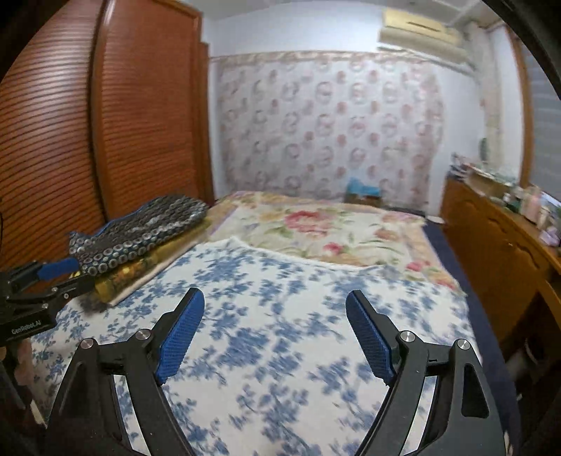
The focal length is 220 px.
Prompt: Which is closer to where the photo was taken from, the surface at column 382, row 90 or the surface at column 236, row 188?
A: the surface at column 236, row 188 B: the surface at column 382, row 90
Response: B: the surface at column 382, row 90

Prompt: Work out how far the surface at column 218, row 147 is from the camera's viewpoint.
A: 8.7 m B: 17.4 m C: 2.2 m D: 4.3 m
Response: C: 2.2 m

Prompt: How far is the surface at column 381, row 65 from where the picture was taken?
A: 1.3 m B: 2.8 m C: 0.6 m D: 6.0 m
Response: A: 1.3 m

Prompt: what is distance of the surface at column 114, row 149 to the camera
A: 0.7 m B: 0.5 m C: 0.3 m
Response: A: 0.7 m

